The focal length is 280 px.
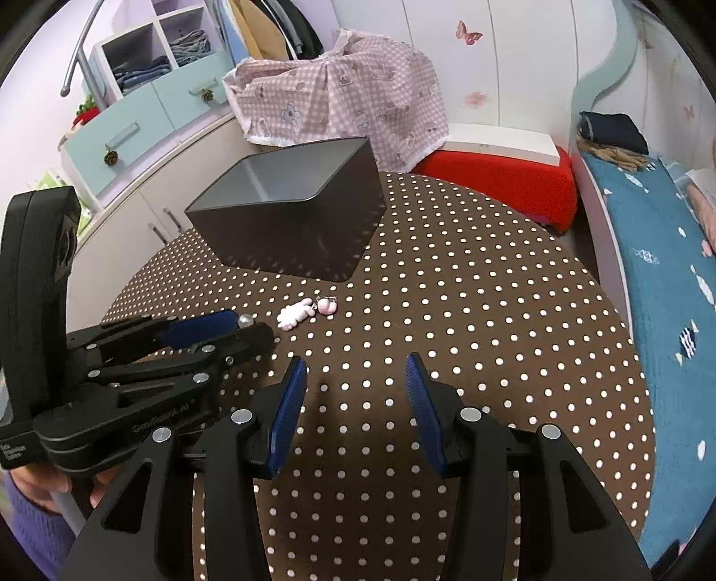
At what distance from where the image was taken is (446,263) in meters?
0.178

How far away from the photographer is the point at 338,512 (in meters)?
0.102

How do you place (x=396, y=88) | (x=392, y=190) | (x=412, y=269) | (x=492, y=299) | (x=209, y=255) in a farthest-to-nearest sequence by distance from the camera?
(x=396, y=88), (x=209, y=255), (x=392, y=190), (x=412, y=269), (x=492, y=299)

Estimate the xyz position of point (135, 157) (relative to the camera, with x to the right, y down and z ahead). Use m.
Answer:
(-0.726, -0.472, 0.617)

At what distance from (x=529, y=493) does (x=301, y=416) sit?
11.8 centimetres

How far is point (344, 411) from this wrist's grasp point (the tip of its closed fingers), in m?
0.024

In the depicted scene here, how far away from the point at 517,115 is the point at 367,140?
1346mm

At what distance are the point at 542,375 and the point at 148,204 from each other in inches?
37.95

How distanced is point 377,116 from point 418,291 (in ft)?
2.716

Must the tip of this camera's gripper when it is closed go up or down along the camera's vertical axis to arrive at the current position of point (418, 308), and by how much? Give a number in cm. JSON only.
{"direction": "up", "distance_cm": 3.0}

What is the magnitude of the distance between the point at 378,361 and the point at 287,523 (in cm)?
10.3

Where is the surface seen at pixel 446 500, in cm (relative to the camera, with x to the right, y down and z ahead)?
(4.2, 9.1, 9.5)

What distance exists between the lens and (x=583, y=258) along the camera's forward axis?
2.978 feet

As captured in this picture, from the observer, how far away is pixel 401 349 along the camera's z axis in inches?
5.90

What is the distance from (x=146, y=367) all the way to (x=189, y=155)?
36.36 inches

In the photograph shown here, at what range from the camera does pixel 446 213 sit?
0.211 metres

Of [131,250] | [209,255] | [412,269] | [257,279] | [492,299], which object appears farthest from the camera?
[131,250]

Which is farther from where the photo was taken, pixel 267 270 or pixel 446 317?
pixel 267 270

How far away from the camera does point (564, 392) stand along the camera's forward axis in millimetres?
106

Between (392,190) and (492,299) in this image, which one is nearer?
(492,299)

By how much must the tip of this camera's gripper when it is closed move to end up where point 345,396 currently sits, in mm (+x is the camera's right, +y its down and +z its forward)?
(-5, 16, 12)

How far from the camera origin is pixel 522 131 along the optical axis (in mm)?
967

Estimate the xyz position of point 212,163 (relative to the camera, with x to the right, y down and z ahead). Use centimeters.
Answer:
(-49.5, -47.6, 80.5)

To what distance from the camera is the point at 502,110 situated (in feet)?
3.179

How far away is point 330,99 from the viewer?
614 mm

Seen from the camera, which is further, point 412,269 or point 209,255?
point 209,255

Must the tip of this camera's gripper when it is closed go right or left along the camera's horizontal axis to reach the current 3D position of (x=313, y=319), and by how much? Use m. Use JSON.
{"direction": "left", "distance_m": 0.027}
